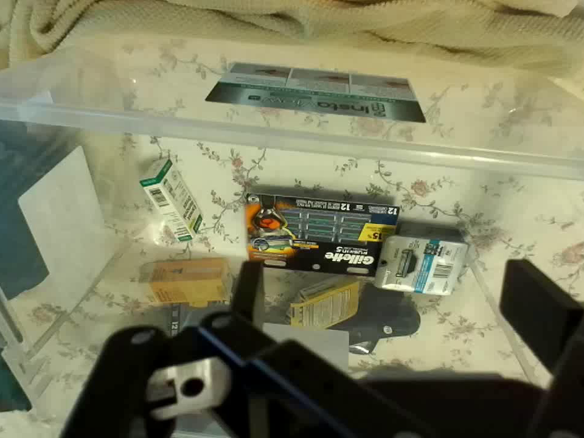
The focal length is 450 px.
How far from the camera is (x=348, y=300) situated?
0.669m

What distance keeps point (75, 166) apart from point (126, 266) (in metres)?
0.255

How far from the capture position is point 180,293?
0.653m

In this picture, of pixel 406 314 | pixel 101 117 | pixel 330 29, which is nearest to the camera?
pixel 101 117

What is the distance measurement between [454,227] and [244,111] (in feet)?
1.312

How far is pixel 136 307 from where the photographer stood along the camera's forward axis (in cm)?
74.1

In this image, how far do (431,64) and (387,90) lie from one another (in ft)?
0.432

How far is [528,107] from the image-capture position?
48.6 centimetres

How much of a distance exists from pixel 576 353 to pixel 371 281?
0.570m

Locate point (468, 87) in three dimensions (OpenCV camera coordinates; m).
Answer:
(0.190, -0.142, 0.478)

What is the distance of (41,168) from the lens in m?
0.421

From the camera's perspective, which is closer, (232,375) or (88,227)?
(232,375)

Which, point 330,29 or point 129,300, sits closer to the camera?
point 330,29

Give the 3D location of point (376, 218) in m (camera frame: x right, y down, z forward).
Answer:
(0.109, 0.000, 0.572)

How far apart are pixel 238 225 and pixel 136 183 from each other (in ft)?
0.476

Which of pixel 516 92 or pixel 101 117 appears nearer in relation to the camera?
pixel 101 117

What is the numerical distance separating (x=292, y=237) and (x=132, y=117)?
366 mm

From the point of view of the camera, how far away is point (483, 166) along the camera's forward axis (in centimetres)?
24.9

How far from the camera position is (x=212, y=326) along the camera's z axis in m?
0.112

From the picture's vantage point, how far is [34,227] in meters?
0.423

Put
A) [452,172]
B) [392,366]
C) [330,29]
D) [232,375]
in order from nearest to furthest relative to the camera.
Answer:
[232,375]
[330,29]
[452,172]
[392,366]

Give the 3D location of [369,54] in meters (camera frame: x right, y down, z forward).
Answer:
(0.079, -0.167, 0.452)

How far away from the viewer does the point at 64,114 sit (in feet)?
0.835
